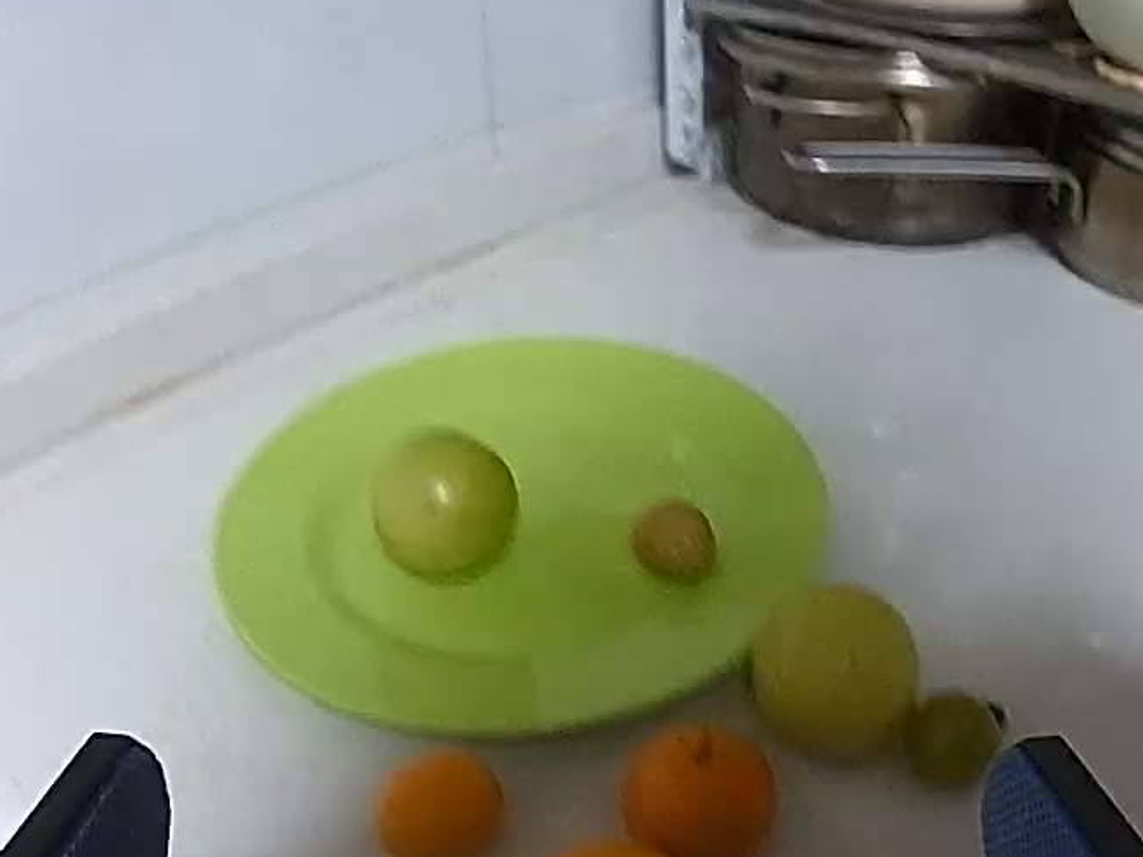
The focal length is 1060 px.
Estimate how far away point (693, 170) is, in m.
0.681
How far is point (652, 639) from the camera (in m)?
0.332
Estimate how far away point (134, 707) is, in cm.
32.9
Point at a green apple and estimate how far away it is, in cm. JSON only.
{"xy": [445, 501], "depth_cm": 34.6}
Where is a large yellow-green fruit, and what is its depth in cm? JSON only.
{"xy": [835, 670], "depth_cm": 27.7}
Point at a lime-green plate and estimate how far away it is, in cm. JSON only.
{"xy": [312, 627], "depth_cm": 33.8}
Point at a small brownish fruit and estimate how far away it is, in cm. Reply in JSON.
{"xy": [676, 541], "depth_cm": 35.2}
